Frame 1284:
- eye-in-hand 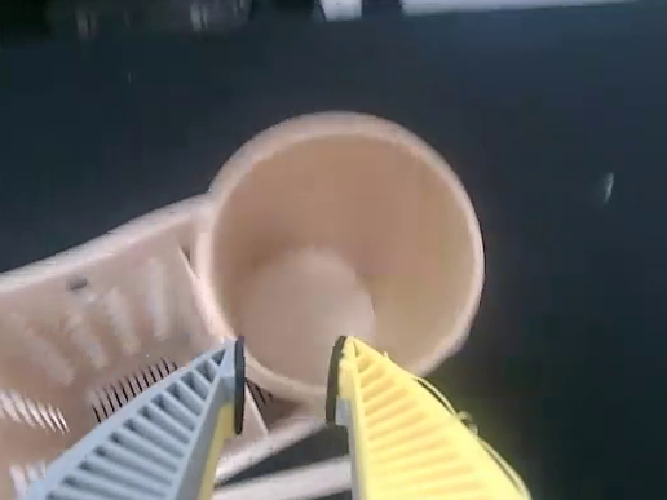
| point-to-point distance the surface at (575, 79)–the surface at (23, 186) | 39.0 cm |
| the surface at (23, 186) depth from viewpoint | 34.0 cm |
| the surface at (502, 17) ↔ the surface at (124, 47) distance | 28.1 cm |
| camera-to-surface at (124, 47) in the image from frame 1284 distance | 38.9 cm |
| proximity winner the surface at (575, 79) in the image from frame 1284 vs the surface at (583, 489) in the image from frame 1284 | The surface at (583, 489) in the image from frame 1284 |
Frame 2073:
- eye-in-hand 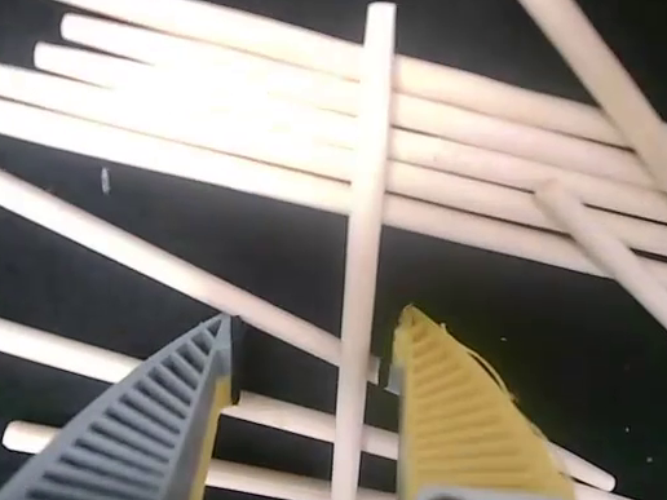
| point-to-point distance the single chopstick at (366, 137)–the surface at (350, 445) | 7.3 cm |
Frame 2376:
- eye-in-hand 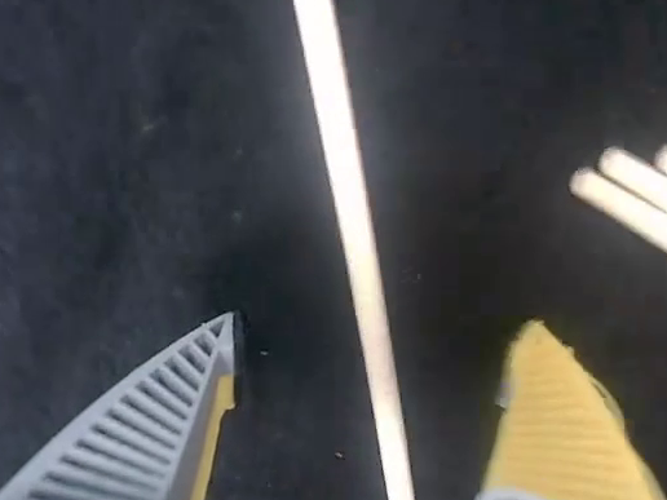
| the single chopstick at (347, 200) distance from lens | 10.7 cm |
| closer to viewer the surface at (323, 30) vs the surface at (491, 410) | The surface at (323, 30) |
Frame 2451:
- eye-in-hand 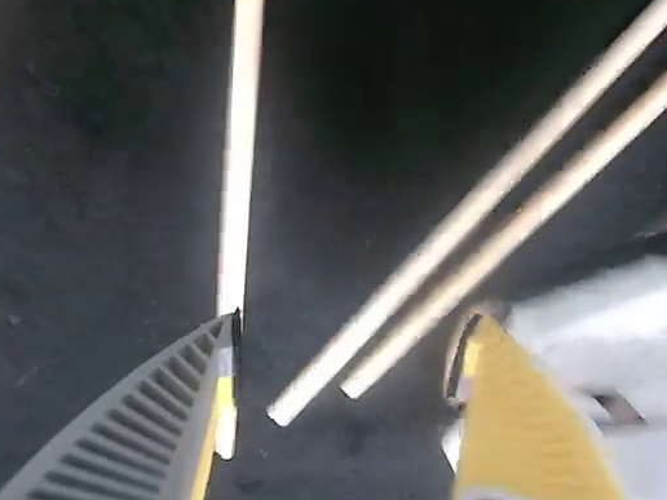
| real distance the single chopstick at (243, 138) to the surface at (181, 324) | 6.1 cm |
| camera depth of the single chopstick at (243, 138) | 14.7 cm |
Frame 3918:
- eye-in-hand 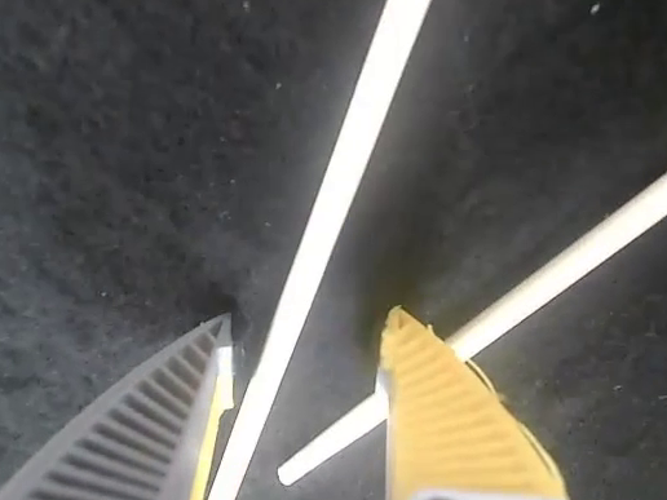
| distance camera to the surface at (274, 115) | 9.9 cm |
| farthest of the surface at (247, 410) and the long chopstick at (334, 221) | The surface at (247, 410) |
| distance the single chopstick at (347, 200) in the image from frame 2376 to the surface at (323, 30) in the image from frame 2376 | 2.9 cm |
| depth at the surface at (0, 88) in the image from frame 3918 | 9.2 cm |
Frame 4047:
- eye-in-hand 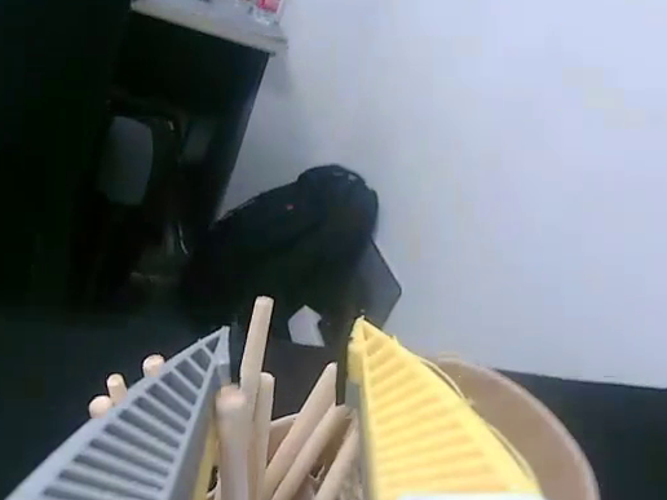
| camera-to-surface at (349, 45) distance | 126.6 cm |
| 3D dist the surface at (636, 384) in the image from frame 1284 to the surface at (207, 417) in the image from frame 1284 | 34.2 cm |
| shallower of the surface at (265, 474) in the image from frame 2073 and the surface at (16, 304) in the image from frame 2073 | The surface at (16, 304) in the image from frame 2073 |
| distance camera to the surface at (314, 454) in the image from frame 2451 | 21.0 cm |
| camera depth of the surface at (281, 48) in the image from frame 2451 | 13.8 cm |
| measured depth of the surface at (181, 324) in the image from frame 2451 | 17.2 cm |
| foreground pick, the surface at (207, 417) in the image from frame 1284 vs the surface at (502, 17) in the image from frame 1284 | The surface at (207, 417) in the image from frame 1284 |
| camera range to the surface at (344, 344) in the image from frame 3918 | 12.7 cm |
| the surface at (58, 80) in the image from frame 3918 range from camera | 9.2 cm |
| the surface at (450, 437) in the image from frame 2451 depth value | 21.8 cm |
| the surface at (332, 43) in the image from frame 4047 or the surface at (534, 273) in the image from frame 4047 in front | The surface at (534, 273) in the image from frame 4047 |
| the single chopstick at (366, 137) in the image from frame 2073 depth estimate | 11.7 cm |
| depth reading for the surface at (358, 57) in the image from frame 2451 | 14.2 cm |
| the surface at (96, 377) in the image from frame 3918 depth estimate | 12.1 cm |
